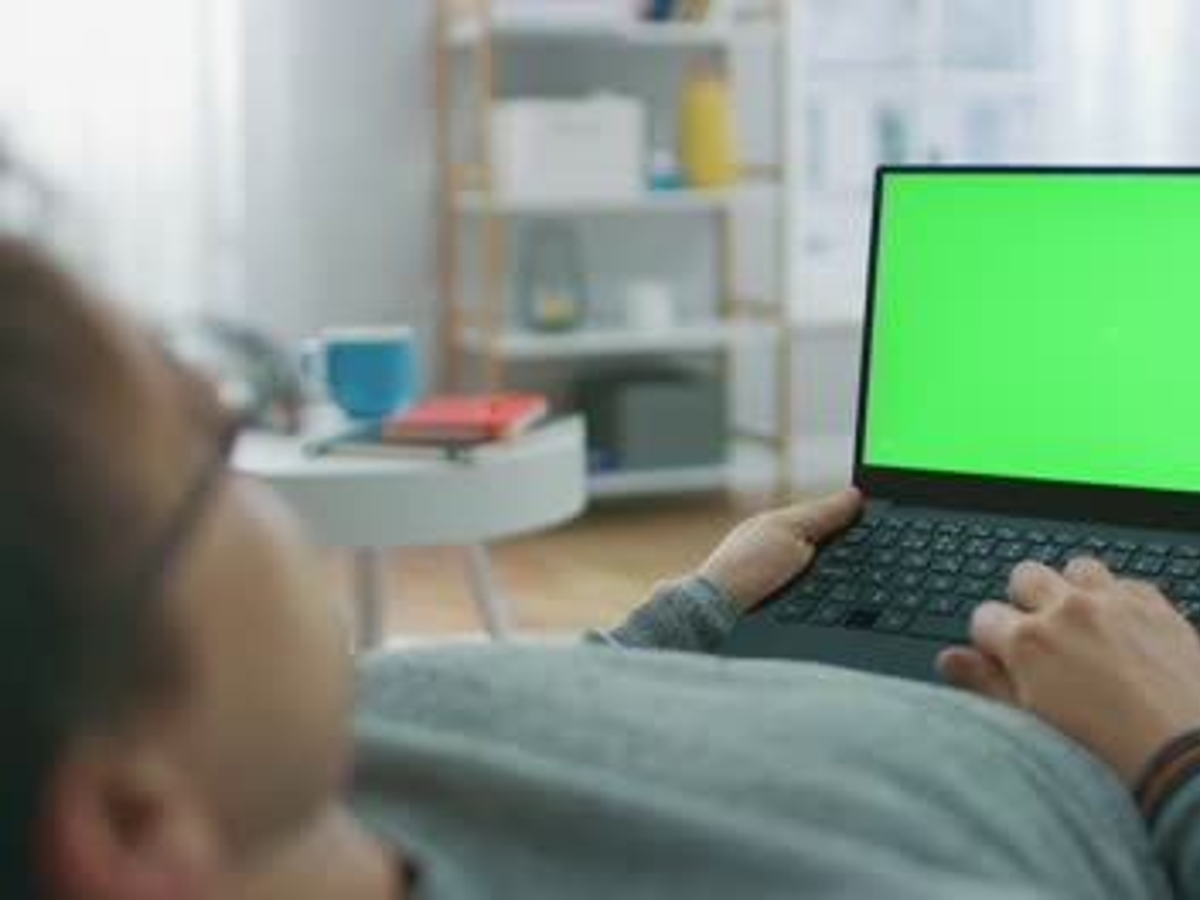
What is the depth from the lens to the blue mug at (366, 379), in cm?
271.7
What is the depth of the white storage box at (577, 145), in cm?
456.6
